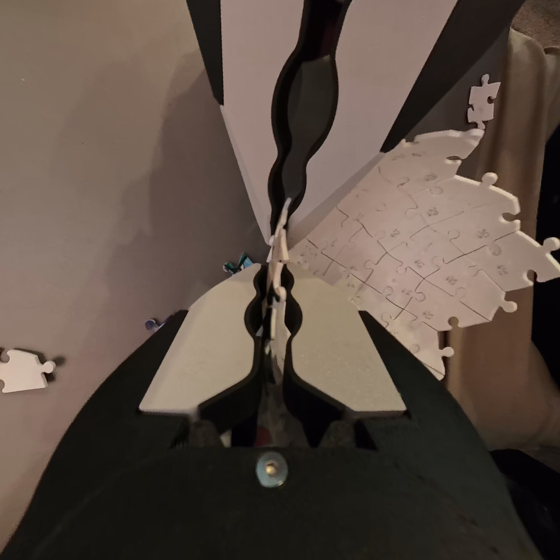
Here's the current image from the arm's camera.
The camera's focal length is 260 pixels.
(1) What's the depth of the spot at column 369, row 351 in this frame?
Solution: 7.8 cm
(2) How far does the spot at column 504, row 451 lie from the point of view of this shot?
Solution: 36.9 cm
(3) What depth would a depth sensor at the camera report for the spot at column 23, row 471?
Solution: 12.7 cm
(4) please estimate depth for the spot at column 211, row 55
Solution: 8.6 cm
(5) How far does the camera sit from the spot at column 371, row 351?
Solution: 7.8 cm
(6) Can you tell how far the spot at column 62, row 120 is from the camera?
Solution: 12.7 cm
